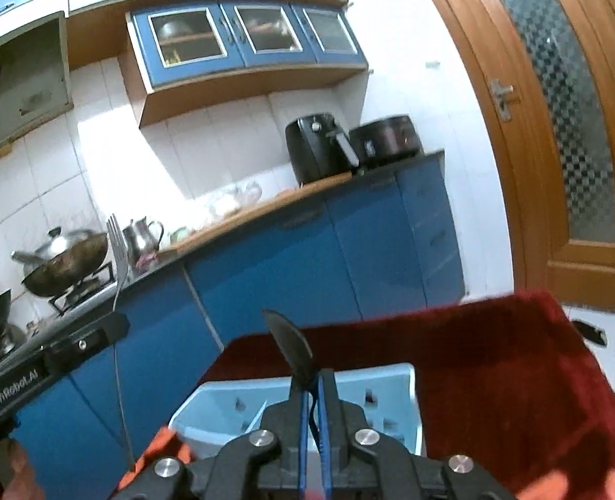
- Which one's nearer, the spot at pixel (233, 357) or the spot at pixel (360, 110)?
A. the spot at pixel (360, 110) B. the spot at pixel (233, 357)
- B. the spot at pixel (233, 357)
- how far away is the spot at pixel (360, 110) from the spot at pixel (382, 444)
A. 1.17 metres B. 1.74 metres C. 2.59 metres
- B. 1.74 metres
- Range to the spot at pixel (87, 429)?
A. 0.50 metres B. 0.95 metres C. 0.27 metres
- A. 0.50 metres
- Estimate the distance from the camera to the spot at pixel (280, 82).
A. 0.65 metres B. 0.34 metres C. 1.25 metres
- C. 1.25 metres
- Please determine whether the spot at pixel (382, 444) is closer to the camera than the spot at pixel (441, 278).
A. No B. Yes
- B. Yes
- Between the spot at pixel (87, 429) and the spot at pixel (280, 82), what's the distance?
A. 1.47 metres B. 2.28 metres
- A. 1.47 metres
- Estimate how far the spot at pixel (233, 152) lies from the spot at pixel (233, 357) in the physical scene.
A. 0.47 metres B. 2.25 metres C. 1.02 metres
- C. 1.02 metres
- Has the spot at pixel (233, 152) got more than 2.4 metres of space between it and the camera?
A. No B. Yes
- A. No
